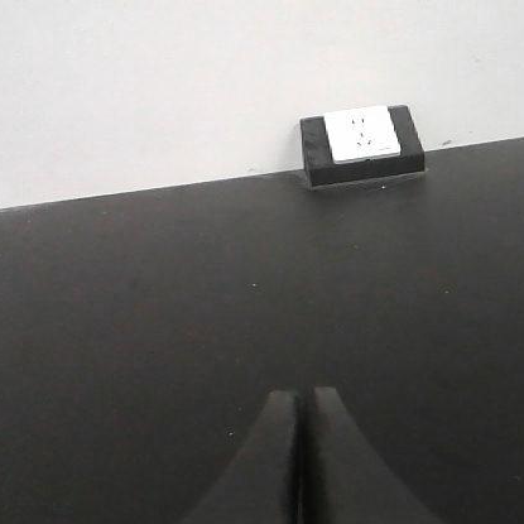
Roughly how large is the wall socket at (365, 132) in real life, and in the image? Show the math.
Actual span: about 8.6 cm
Edge pixels: (329, 138), (394, 129)
Span in pixels = sqrt((394 - 329)^2 + (138 - 129)^2) = 66 px
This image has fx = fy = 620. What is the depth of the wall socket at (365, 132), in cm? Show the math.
Distance from the camera = focal length * actual span / span in pixels = 620 * 8.6 / 66 = 80.8 cm
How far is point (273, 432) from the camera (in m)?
0.097
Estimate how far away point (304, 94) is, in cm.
82.9
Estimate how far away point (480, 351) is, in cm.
42.1
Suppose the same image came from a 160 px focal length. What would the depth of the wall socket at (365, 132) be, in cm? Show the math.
Distance from the camera = focal length * actual span / span in pixels = 160 * 8.6 / 66 = 20.8 cm
